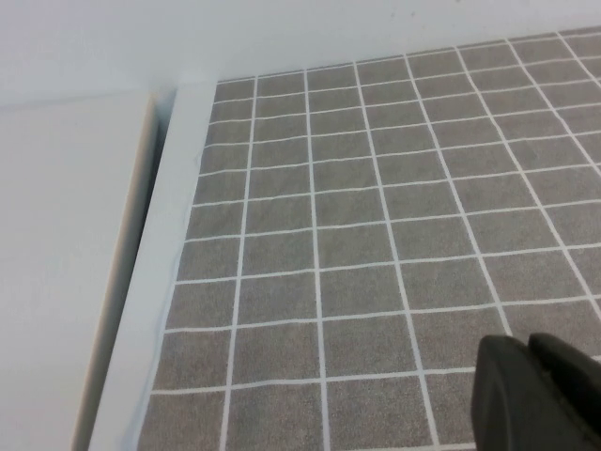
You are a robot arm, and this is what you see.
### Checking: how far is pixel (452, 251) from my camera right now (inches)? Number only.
14.0

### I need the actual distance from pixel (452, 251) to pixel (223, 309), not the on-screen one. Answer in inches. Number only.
5.8

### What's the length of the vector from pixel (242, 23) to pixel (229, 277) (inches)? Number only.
11.7

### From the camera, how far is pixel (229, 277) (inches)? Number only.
14.3

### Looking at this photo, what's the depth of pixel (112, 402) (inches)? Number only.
11.9

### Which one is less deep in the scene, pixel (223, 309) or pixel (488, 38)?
pixel (223, 309)

